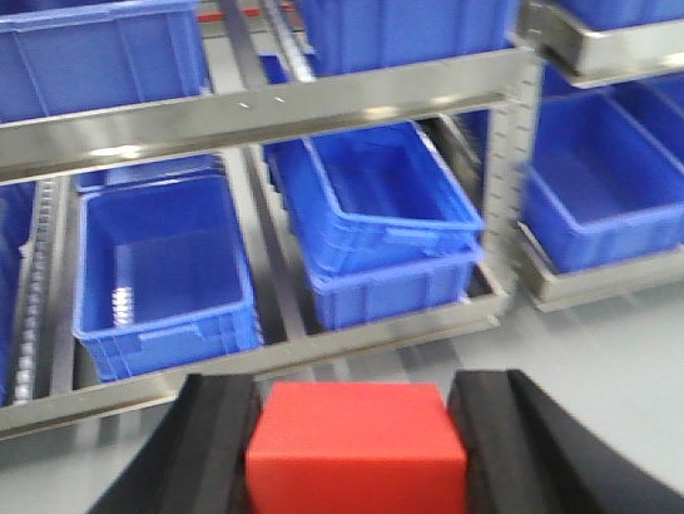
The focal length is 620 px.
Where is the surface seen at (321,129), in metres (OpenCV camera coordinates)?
(-0.034, -0.214, 1.041)

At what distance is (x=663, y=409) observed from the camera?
1.35 meters

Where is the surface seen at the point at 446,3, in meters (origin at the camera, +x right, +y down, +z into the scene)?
(0.162, -0.392, 0.955)

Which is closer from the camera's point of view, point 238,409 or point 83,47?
point 238,409

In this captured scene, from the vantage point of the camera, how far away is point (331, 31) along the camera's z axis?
944 mm

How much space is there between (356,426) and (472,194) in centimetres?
141.8

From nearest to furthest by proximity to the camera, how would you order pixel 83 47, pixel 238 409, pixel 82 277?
pixel 238 409 < pixel 83 47 < pixel 82 277

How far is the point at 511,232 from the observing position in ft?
4.73

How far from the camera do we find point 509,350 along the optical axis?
1.51m

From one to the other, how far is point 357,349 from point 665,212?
2.328 ft

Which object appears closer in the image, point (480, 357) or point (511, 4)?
point (511, 4)

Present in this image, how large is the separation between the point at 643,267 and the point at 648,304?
10.26 inches

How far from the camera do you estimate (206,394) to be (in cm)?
10.9

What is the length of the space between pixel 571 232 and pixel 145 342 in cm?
88.0

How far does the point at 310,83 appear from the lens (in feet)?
3.21

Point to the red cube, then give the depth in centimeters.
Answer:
[358, 473], 9.5 centimeters

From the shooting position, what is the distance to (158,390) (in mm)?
1280

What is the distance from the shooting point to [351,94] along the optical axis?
3.310 feet
